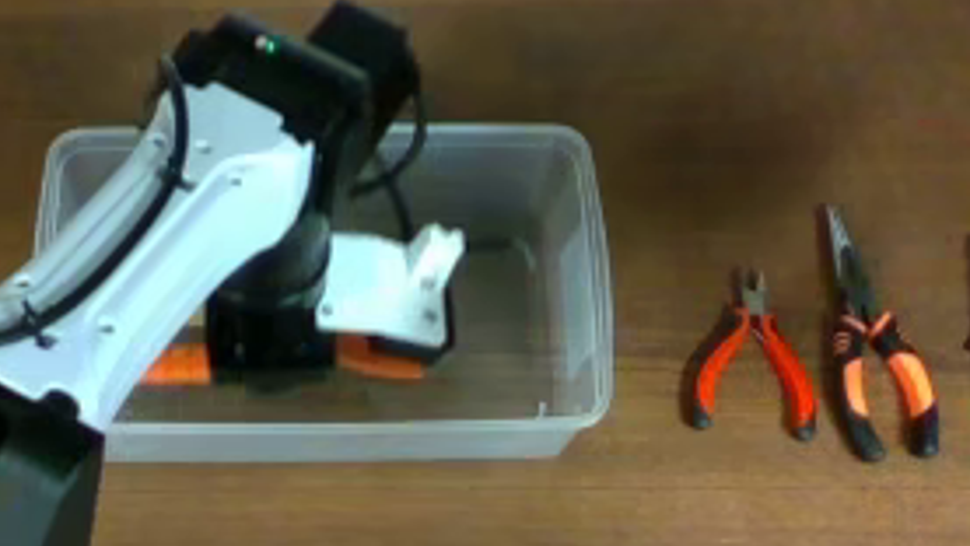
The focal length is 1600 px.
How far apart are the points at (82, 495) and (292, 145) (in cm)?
18.1
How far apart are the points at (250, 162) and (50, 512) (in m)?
0.174
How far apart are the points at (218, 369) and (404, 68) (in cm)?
17.3
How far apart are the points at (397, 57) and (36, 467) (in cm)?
33.7
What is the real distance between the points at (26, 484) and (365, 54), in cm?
31.3
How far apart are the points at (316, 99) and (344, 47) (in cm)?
10.2
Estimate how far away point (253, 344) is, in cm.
79.9
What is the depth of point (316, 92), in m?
0.644
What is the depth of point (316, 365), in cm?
79.5
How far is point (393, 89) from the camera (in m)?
0.760
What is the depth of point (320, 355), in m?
0.798
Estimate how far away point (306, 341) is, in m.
0.801
